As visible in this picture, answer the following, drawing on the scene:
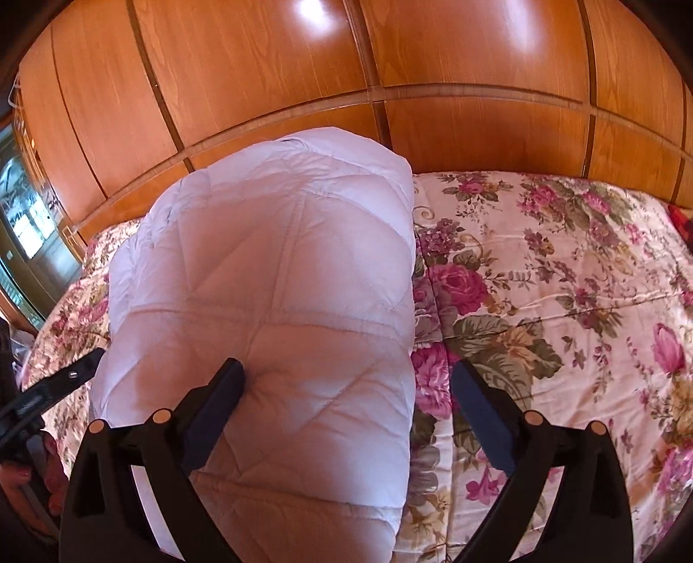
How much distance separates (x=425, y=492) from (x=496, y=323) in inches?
5.76

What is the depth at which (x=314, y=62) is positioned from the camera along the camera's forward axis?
0.29 metres

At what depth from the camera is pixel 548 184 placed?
28.9 centimetres

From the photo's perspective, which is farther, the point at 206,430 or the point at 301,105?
the point at 301,105

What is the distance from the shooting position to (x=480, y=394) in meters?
0.08

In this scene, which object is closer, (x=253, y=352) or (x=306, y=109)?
(x=253, y=352)

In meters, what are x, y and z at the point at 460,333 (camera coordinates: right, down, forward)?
(0.098, 0.035, 0.209)

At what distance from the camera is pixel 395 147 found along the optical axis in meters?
0.38

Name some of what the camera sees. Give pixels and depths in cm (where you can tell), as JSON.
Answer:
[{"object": "window", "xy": [26, 216]}, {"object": "garment", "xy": [277, 285]}, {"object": "bedspread", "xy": [563, 277], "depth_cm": 20.3}]

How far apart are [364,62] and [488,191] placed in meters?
0.26

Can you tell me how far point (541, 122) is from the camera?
0.28 m

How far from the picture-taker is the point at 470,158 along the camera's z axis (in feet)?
1.20

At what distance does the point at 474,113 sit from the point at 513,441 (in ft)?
1.43

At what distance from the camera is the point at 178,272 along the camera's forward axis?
142mm

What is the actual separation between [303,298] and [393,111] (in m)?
0.36

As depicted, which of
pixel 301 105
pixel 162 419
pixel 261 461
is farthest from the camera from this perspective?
pixel 301 105

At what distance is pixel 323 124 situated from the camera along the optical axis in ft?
1.21

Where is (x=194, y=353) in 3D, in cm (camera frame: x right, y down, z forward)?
(-7.4, 3.1, 11.6)
